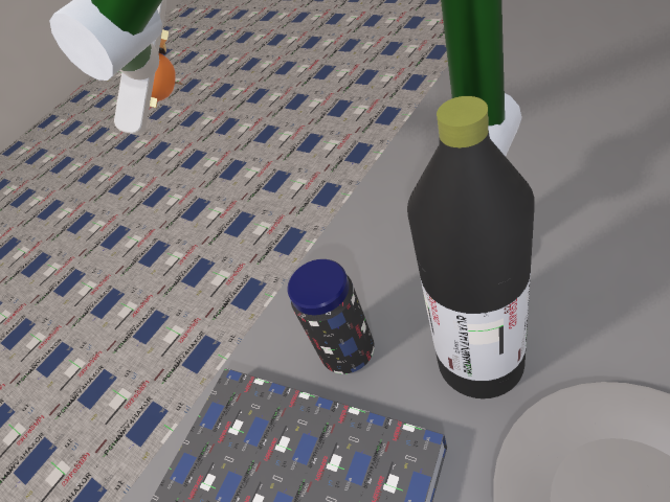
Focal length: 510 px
### Please give distance of the bottle @ (473, 253) from the jar @ (331, 315).
about 17.7 centimeters

### Distance of the bottle @ (473, 253) from camera < 15 centimeters? (yes/no)
no

### So how far away from us is the spot at (149, 98) in this picture?
about 57.1 centimeters

### what's the real distance the spot at (344, 192) to the spot at (493, 448)
about 172.2 centimeters

### For this image, determine the depth of the jar @ (331, 315).
about 47.5 centimeters

### Say the depth of the spot at (164, 270).
about 210.7 centimeters

